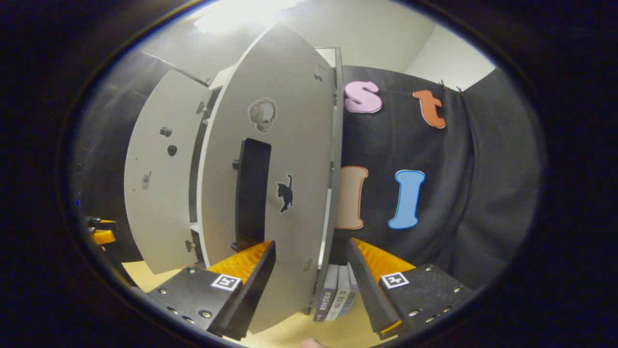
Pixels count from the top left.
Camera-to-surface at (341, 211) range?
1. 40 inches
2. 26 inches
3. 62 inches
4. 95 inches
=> 2
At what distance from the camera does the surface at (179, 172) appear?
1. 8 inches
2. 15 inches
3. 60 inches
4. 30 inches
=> 2
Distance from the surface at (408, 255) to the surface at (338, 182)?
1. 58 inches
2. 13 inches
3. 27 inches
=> 3
